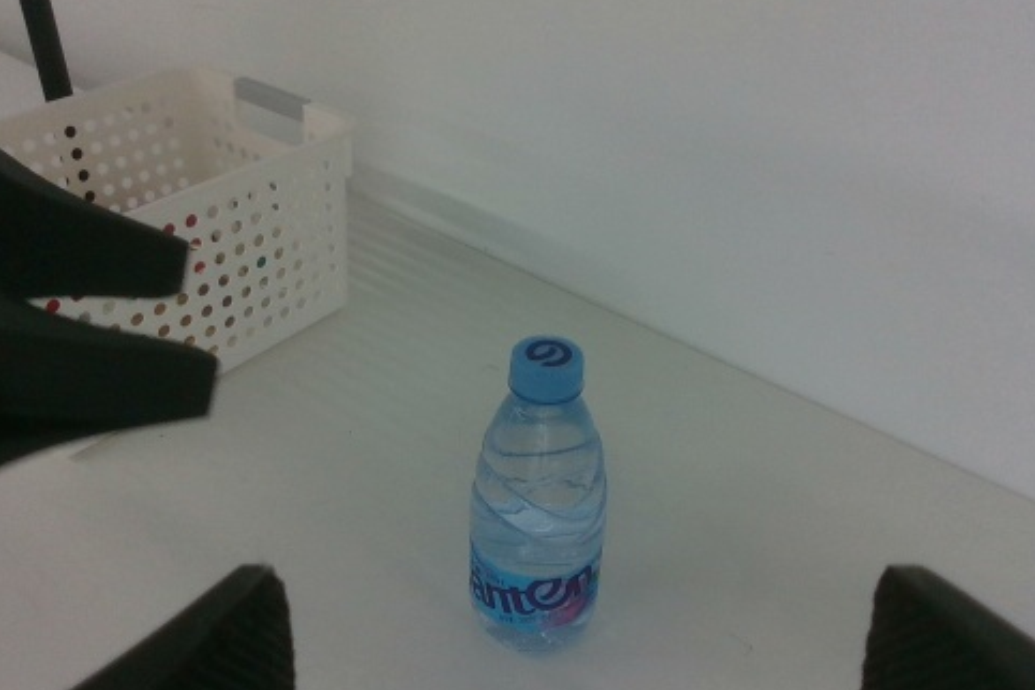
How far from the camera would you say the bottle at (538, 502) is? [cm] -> 41.7
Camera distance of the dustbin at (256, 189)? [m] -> 0.613
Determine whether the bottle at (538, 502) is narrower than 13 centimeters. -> Yes
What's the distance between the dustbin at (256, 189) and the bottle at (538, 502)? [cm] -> 31.4
